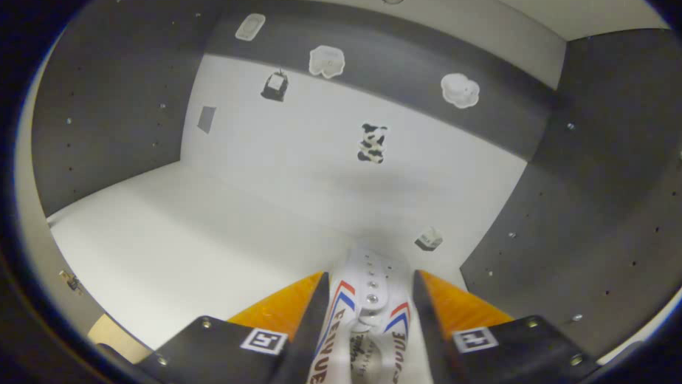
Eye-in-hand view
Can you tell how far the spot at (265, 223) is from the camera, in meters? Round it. 0.31 metres
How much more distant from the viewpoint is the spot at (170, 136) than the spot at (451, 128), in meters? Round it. 0.04 metres
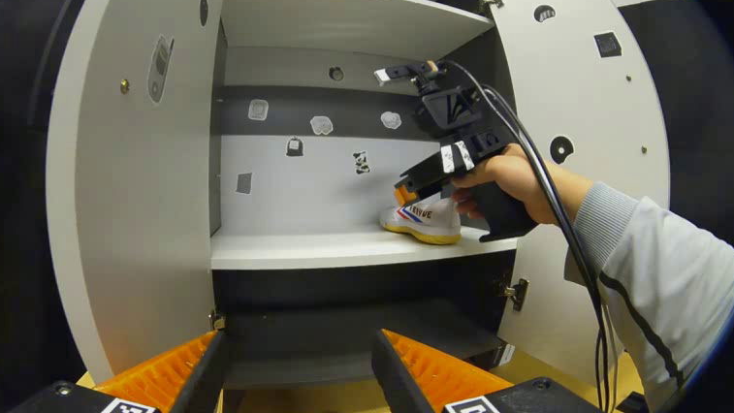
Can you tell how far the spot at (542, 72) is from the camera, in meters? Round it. 0.38 metres
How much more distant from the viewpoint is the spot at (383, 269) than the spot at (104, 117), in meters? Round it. 0.61 metres
